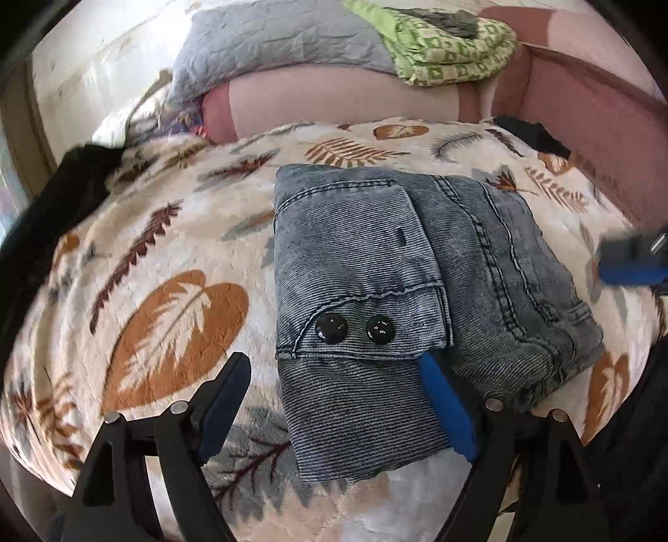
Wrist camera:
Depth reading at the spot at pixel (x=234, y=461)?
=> about 0.112 m
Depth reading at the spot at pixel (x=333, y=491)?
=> about 0.103 m
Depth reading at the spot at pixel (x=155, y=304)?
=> about 0.189 m
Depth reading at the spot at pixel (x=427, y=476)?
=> about 0.103 m
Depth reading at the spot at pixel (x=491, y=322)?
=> about 0.121 m
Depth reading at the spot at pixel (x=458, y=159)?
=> about 0.357 m
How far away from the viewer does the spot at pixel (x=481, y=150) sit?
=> about 0.382 m
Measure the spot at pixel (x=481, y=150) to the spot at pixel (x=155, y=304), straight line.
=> about 0.558 m
